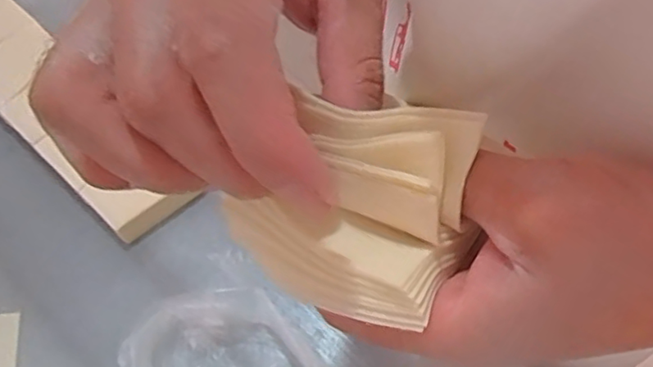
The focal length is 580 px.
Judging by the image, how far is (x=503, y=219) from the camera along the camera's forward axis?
169 millimetres

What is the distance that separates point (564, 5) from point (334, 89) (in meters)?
0.08

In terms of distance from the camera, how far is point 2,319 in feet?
2.16

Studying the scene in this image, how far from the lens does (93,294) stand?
656 mm

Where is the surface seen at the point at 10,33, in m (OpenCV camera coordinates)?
(-0.381, -0.181, 0.820)

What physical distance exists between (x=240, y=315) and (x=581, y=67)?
469mm

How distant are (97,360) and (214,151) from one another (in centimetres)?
52.4

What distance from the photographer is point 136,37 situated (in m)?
0.16

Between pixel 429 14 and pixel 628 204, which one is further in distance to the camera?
pixel 429 14

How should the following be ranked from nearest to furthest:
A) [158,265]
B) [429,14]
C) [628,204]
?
[628,204]
[429,14]
[158,265]

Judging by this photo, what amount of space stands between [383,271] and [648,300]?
0.08 meters

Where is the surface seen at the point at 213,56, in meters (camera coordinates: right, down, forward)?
(-0.026, -0.030, 0.149)

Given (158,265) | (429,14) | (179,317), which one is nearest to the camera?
(429,14)

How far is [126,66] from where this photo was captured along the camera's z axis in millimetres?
163

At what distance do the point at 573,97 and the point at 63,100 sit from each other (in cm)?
15.9

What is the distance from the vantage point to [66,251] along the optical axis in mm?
693

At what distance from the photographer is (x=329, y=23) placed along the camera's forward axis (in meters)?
0.20

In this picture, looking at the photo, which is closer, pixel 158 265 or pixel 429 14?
pixel 429 14

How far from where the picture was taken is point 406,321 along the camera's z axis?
174mm

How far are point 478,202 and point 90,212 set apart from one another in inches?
24.14

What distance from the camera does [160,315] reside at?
1.908ft

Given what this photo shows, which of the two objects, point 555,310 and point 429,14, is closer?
point 555,310

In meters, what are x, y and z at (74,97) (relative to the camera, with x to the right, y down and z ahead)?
(-0.064, -0.022, 0.168)
